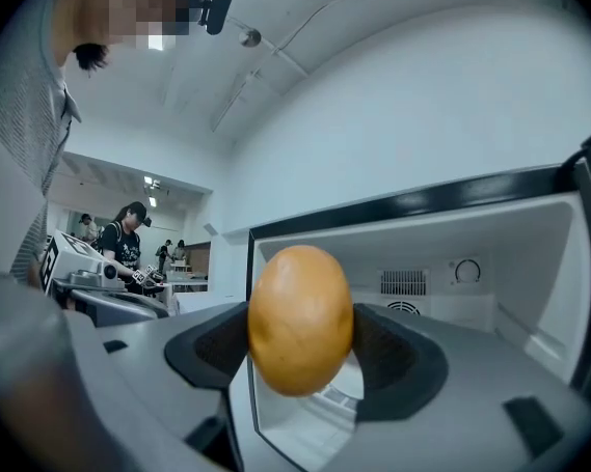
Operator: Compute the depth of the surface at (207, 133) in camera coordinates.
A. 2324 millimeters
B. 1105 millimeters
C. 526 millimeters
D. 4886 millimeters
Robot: A
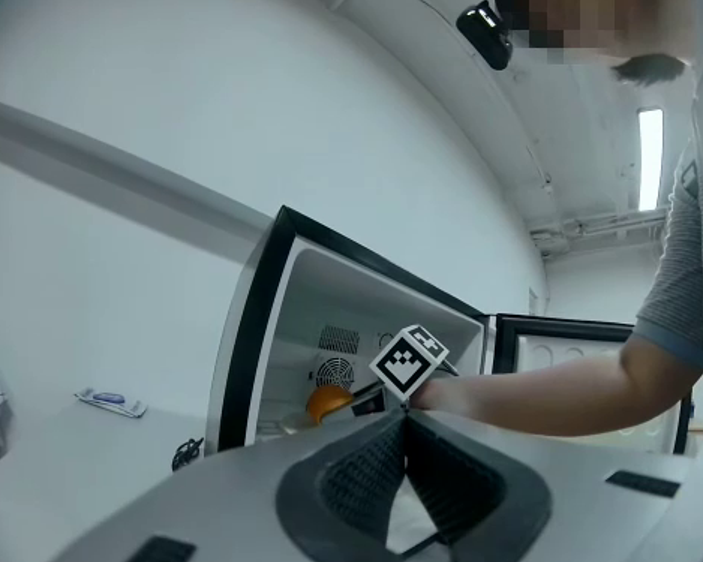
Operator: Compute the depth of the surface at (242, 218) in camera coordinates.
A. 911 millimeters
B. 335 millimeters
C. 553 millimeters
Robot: A
